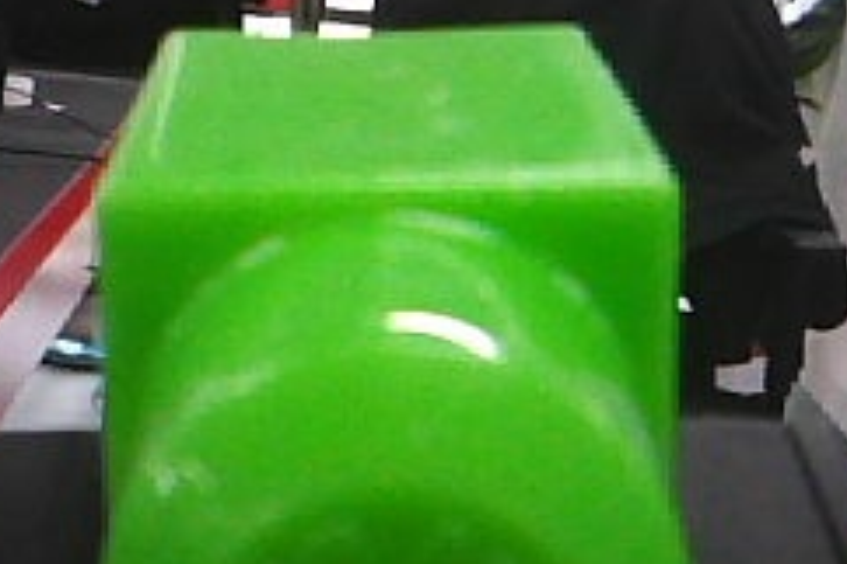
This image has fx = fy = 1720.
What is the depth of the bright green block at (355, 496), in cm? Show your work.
Actual size ≈ 2.6 cm
Edge pixels: (109, 499), (669, 494)
Apparent size = sqrt((669 - 109)^2 + (499 - 494)^2) = 560 px
Depth = focal length * actual size / apparent size = 1720 * 2.6 / 560 = 8.0 cm
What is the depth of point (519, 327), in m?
0.08
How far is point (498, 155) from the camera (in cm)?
9.3
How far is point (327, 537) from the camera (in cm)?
7.7
